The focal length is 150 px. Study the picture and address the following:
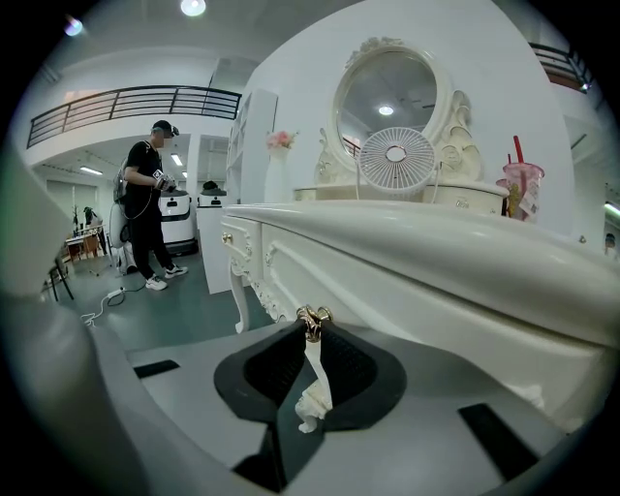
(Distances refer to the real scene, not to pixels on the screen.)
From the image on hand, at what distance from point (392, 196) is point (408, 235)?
232 millimetres

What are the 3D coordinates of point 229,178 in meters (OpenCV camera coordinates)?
(-1.064, -0.906, 1.621)

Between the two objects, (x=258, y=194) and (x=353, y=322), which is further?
(x=258, y=194)

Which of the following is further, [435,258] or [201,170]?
[201,170]

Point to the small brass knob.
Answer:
(313,317)

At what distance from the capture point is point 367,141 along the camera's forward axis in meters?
0.25

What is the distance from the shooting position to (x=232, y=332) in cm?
78.8

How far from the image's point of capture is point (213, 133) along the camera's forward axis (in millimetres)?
2248

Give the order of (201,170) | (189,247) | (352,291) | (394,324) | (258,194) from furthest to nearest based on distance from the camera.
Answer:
(201,170), (189,247), (258,194), (352,291), (394,324)

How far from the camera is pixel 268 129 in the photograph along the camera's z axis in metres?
1.06

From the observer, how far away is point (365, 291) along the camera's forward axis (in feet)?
0.28

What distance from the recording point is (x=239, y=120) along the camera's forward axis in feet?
3.92

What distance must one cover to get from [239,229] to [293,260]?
0.788ft

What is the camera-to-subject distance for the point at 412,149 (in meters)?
0.21

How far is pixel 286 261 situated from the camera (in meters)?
0.19

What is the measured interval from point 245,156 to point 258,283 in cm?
119.6

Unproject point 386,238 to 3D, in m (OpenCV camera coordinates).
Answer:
(0.034, -0.005, 0.064)

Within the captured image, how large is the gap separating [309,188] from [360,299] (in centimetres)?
55.5
